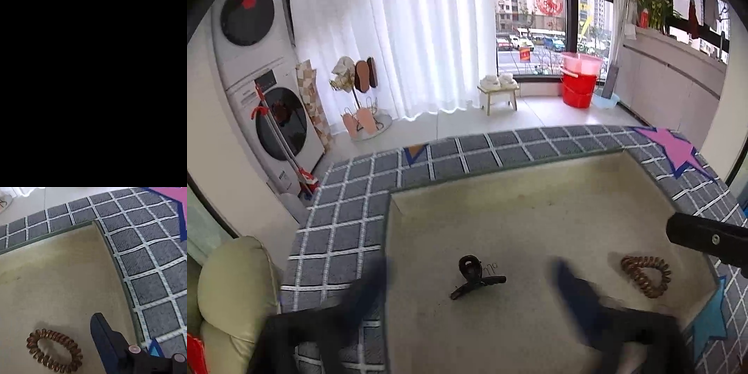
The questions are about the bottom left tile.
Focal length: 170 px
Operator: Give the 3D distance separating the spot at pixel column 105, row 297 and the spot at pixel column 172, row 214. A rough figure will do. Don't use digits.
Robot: eighteen centimetres
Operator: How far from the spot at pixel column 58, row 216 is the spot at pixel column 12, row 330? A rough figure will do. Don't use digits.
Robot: twenty-one centimetres
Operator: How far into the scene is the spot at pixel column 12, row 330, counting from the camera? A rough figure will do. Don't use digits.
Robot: eighteen centimetres
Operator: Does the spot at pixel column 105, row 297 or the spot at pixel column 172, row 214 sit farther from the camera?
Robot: the spot at pixel column 172, row 214
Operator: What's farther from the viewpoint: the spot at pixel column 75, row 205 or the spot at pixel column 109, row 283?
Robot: the spot at pixel column 75, row 205
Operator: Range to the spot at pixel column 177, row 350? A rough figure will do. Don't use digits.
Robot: fifteen centimetres
